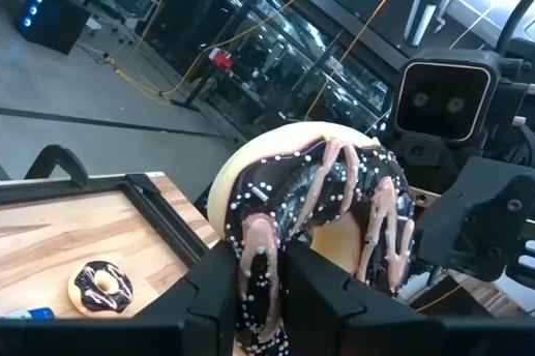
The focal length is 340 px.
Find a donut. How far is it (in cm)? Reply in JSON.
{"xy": [99, 288], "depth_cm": 42.5}
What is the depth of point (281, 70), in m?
4.51
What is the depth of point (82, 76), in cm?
351.0
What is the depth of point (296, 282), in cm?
7.9
